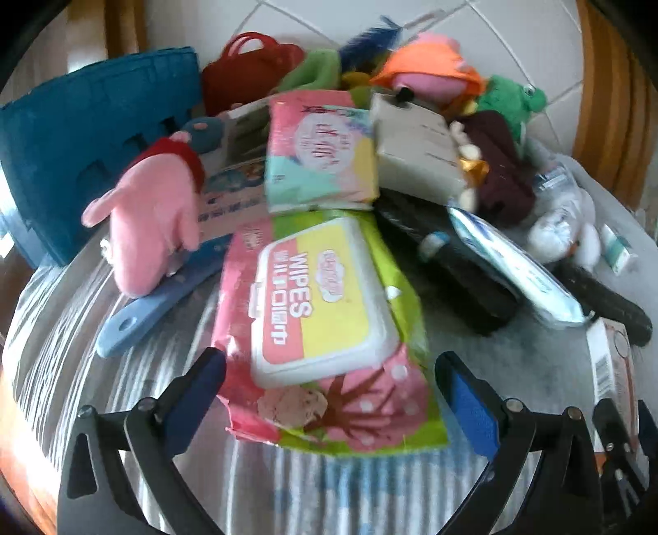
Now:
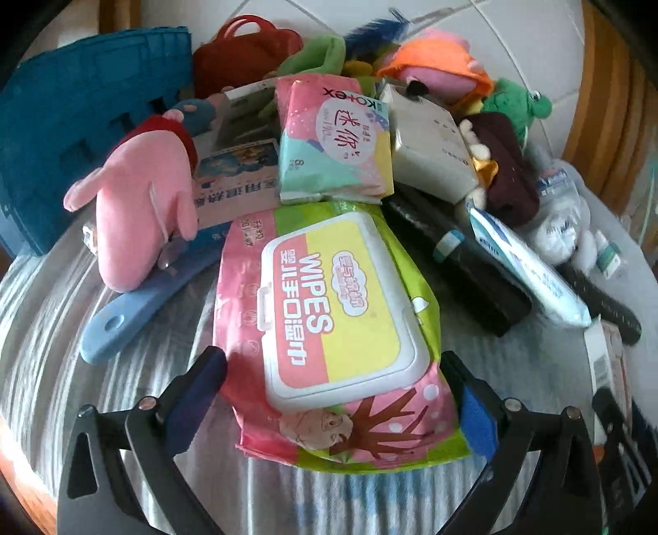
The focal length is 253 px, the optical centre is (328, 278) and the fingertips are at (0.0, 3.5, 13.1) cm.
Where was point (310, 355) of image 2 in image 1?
[290, 335]
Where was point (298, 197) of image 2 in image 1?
[284, 209]
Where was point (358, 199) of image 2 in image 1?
[345, 206]
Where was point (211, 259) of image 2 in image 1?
[216, 267]
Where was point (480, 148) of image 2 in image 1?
[470, 149]
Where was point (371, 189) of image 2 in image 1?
[352, 195]
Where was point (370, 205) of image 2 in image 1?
[360, 211]
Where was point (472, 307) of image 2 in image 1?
[458, 306]
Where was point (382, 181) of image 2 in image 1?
[363, 187]
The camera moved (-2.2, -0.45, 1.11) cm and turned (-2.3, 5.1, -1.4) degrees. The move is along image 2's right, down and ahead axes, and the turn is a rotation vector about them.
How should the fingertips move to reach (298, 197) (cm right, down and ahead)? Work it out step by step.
Same point in image 1: (284, 209)
Lens distortion: small
With the camera's turn undone = (284, 209) rotated by (2.3, -5.1, 1.4) degrees = (262, 195)
Disparity in x = 262 - 298 = -36 px
Pixels from centre = 262 - 328 = -66 px
Depth = (focal length * move right - pixels from centre * move ahead) / disparity = (253 * (-2.2) - (-66) * 1.11) / (-36) = (-556.6 - (-73.26)) / (-36) = -483.34 / (-36) = 13.4 cm
Right of the camera: about -1.6 cm
Down from the camera: about -4.5 cm
From the fingertips = (right, down, depth) - fingertips = (-1.6, -4.5, 13.4) - (0.0, 3.5, 13.1) = (-1.6, -8.0, 0.3) cm
Between the fingers? no
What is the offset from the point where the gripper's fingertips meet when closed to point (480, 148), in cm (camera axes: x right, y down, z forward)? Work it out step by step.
Same point in image 1: (470, 149)
Lens distortion: too large to triangulate
Depth by eye: about 17.4 cm
Right of the camera: about 13.5 cm
Down from the camera: about -11.5 cm
From the fingertips = (right, down, depth) - fingertips = (13.5, -11.5, 17.4) - (0.0, 3.5, 13.1) = (13.5, -15.0, 4.3) cm
Between the fingers? no
